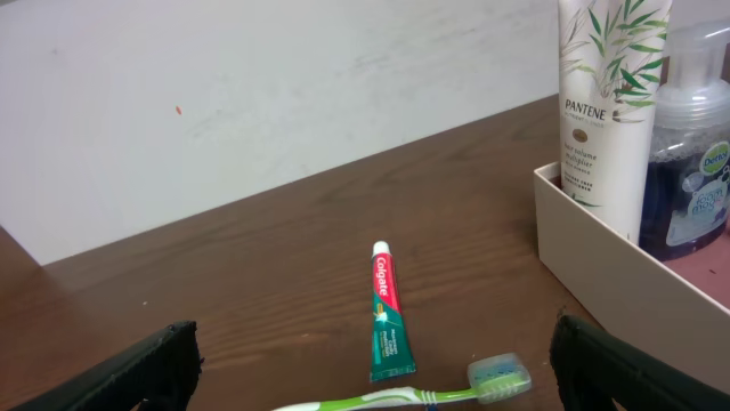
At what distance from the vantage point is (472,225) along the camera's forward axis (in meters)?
0.395

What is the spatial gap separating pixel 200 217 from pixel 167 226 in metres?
0.063

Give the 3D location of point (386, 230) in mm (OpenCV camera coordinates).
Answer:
(21, 27, 435)

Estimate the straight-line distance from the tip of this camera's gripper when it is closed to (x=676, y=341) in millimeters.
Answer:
184

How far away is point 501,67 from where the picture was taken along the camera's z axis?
0.580m

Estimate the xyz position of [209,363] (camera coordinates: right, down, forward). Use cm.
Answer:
(-14.6, 14.4, 33.8)

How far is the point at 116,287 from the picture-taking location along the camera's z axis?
0.506 meters

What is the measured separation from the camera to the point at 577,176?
24.4 cm

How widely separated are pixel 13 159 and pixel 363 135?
533mm

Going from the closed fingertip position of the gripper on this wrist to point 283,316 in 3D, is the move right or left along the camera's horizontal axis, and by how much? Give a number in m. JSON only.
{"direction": "left", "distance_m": 0.082}

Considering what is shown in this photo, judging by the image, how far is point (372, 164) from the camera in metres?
0.593

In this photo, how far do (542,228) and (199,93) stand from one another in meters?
0.496

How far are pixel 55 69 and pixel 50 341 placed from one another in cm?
36.2

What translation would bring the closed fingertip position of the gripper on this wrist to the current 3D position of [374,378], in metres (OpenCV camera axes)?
(0.006, 0.092, 0.176)

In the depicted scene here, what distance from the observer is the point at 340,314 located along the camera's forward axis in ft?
1.125

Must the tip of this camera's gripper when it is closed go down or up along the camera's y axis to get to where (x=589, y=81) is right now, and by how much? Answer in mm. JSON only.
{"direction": "up", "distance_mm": 107}

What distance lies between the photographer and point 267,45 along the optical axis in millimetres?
523

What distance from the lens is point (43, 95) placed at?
51.9cm

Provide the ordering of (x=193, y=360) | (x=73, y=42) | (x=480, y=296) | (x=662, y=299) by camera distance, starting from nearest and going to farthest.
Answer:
(x=193, y=360), (x=662, y=299), (x=480, y=296), (x=73, y=42)

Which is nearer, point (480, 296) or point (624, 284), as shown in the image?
point (624, 284)

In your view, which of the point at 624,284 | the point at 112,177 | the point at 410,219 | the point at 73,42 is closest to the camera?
the point at 624,284

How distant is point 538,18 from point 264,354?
0.584 m

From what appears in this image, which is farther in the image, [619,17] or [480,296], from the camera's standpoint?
[480,296]

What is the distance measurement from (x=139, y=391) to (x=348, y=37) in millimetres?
537

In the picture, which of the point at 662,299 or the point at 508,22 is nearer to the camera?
the point at 662,299

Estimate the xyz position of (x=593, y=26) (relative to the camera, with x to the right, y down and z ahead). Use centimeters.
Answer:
(12.5, -10.0, 20.4)

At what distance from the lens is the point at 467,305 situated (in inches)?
12.21
